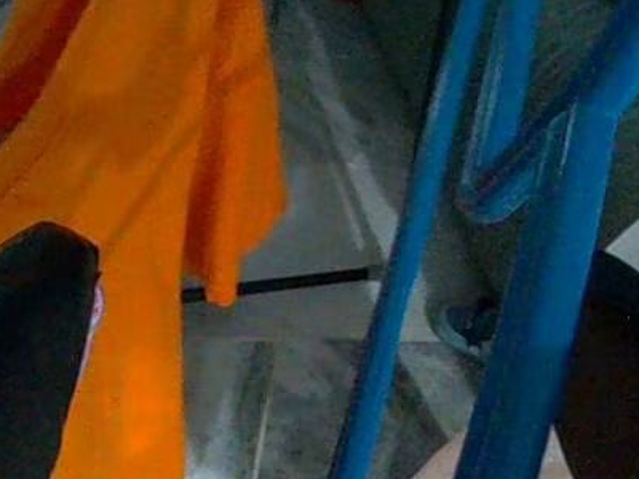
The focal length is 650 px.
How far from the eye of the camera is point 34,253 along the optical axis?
0.082 metres

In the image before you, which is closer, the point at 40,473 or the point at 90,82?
the point at 40,473

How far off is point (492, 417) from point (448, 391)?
79.6cm

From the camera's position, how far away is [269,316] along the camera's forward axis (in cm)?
84.4

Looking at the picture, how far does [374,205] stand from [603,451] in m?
0.896

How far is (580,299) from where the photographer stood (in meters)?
0.085

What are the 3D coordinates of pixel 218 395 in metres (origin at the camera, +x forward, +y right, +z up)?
(0.774, -0.124, -0.188)

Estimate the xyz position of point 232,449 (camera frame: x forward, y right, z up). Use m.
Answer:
(0.742, -0.102, -0.243)

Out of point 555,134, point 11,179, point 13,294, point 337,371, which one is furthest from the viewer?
point 337,371

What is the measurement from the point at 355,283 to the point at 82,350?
2.666ft

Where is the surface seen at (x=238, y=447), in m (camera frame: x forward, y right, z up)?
(0.745, -0.095, -0.242)

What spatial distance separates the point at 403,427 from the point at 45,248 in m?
0.770

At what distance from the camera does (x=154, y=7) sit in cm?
18.0

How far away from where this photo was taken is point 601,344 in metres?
0.083

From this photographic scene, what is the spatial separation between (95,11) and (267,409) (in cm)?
66.9

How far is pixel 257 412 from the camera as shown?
0.773 metres

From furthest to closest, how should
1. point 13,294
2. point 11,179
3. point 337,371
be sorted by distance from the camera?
point 337,371, point 11,179, point 13,294

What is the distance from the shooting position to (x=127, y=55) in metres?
0.173

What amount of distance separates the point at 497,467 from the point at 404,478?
2.453 ft

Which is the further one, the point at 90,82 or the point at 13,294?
the point at 90,82

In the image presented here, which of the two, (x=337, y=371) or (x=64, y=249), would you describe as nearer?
(x=64, y=249)

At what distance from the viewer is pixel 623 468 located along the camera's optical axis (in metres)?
0.080

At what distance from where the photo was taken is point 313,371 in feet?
2.683
